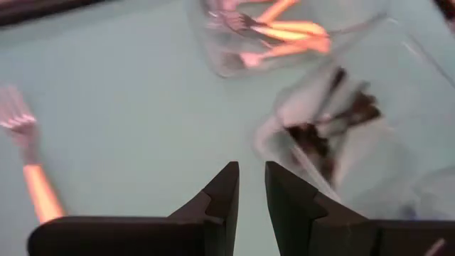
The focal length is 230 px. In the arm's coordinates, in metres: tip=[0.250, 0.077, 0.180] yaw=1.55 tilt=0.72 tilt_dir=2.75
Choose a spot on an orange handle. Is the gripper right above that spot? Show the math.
Orange handle: pixel (47, 208)
Where the gripper would land: (192, 192)
Error right in the picture: about -0.146 m
Error up in the picture: about -0.019 m
Picture right, in the arm's axes = (cos(yaw), sin(yaw)) = (cos(1.55), sin(1.55)) = (0.021, 1.000)
Picture up, in the arm's axes = (-sin(yaw), cos(yaw)) = (-1.000, 0.021)
Move = error right * picture right + error up * picture up = -0.146 * (0.021, 1.000) + (-0.019) * (-1.000, 0.021) = (0.016, -0.146) m
Target = tip + move = (0.250, 0.077) + (0.016, -0.146) = (0.266, -0.069) m
Length of the move = sqrt(0.016^2 + (-0.146)^2) = 0.147 m
Lined up (within 0.02 m)? 0.147 >= 0.02, so no
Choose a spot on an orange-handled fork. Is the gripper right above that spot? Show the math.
Orange-handled fork: pixel (18, 121)
Where the gripper would land: (192, 192)
Error right in the picture: about -0.195 m
Error up in the picture: about 0.072 m
Picture right, in the arm's axes = (cos(yaw), sin(yaw)) = (cos(1.55), sin(1.55)) = (0.021, 1.000)
Picture up, in the arm's axes = (-sin(yaw), cos(yaw)) = (-1.000, 0.021)
Move = error right * picture right + error up * picture up = -0.195 * (0.021, 1.000) + 0.072 * (-1.000, 0.021) = (-0.076, -0.193) m
Target = tip + move = (0.250, 0.077) + (-0.076, -0.193) = (0.174, -0.116) m
Length of the move = sqrt((-0.076)^2 + (-0.193)^2) = 0.207 m
Lined up (within 0.02 m)? 0.207 >= 0.02, so no
